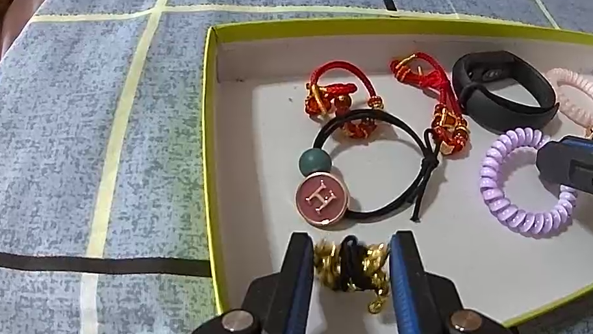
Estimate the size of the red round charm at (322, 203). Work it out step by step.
Physical span ≈ 2.0 cm
Edge pixels: (322, 173), (322, 226)
Apparent span = 226 − 173 = 53 px
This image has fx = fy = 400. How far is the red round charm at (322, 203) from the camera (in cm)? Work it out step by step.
Depth = focal length × physical span ÷ apparent span = 400 × 2.0 ÷ 53 = 15.1 cm
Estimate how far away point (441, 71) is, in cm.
20.4
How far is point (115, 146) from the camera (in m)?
0.16
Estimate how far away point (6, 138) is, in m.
0.14
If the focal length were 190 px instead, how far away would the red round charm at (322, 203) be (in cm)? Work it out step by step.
Depth = focal length × physical span ÷ apparent span = 190 × 2.0 ÷ 53 = 7.2 cm
